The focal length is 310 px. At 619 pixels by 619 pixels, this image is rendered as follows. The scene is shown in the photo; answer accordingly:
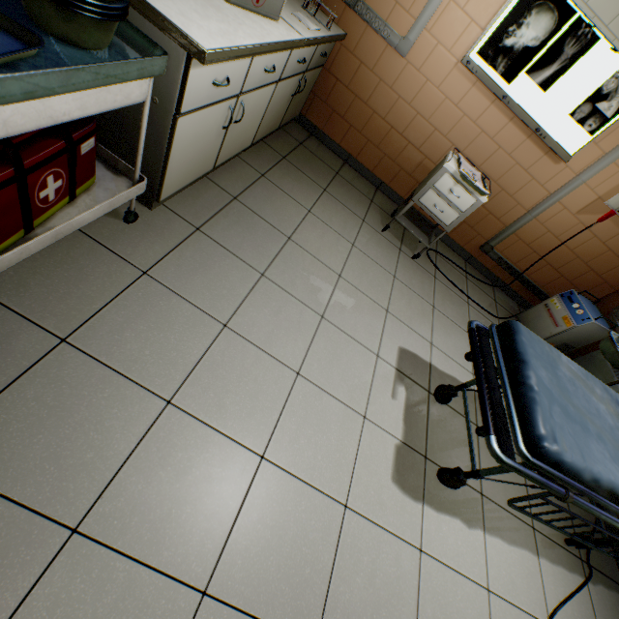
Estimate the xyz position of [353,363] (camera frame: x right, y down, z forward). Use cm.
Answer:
(30, 36, 208)

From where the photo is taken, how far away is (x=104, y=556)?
1.04 meters

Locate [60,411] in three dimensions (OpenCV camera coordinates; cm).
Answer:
(-94, 39, 117)

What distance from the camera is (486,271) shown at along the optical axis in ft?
13.3

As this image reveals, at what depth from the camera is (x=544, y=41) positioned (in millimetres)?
2547

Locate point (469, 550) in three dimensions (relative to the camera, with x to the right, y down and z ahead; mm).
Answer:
(921, 1389, 1781)

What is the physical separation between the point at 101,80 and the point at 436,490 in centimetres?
248

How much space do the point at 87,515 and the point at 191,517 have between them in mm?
353

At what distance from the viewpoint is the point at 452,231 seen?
12.8ft

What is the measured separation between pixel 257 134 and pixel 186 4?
1282mm

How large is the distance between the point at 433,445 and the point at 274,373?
121 cm

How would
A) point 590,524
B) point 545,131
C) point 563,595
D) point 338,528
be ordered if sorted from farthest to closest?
point 545,131 > point 563,595 > point 590,524 > point 338,528

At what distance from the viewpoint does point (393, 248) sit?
322cm

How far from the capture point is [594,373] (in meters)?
3.24

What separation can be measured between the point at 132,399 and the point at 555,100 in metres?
3.97

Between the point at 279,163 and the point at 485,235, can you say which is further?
the point at 485,235

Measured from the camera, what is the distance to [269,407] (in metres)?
1.61

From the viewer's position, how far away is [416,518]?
171cm

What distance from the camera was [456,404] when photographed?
2410mm

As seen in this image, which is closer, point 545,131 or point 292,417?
point 292,417

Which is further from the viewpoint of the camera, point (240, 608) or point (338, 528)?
point (338, 528)

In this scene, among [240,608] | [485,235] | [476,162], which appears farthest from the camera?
[485,235]

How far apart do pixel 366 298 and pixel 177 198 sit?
156cm
